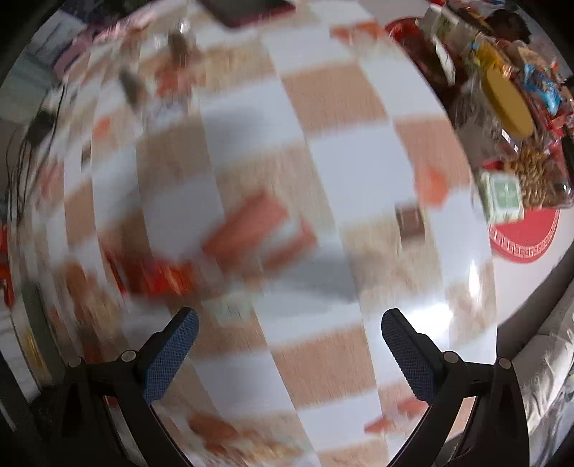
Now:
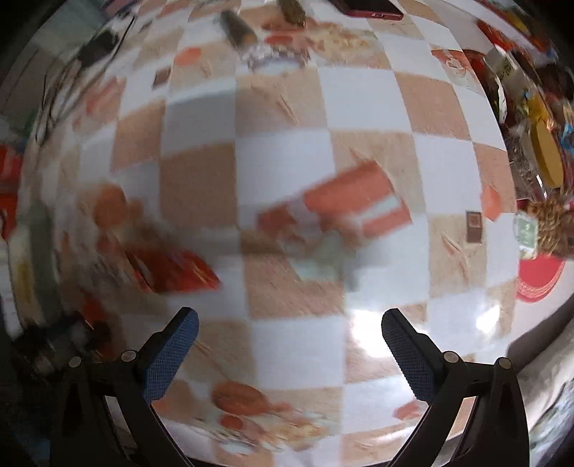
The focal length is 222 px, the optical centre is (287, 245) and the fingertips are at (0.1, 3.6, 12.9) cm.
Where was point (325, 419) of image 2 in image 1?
[292, 440]
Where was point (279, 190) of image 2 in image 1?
[181, 246]
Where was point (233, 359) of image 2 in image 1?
[193, 394]
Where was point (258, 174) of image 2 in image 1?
[164, 236]
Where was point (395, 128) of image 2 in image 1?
[284, 144]
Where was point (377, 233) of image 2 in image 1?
[280, 265]
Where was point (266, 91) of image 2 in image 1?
[158, 150]
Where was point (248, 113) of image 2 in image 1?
[146, 178]
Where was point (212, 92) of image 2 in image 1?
[119, 164]
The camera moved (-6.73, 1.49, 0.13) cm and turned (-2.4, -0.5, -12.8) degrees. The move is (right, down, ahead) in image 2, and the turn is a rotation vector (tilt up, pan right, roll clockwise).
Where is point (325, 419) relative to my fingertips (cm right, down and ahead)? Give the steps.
Same point in image 1: (292, 440)
Lens distortion: too large to triangulate
Estimated depth ≈ 15.7 cm
Right of the camera ≈ 3.6 cm
Down from the camera ≈ 16.2 cm
Offset = (right, down, depth) - fingertips = (3.6, 16.2, 15.7) - (0.1, 3.6, 12.9) = (3.5, 12.6, 2.8) cm
Between the fingers? no
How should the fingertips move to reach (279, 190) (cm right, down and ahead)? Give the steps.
Same point in image 1: (181, 246)
Lens distortion: too large to triangulate
Estimated depth ≈ 14.8 cm
Right of the camera = (x - centre x) · depth / focal length = (279 - 287) · 14.8 / 222 = -0.5 cm
Down from the camera = (y - centre y) · depth / focal length = (190 - 245) · 14.8 / 222 = -3.7 cm
Offset = (right, down, depth) - fingertips = (-0.5, -3.7, 14.8) - (0.1, 3.6, 12.9) = (-0.6, -7.3, 1.9) cm
Between the fingers? no
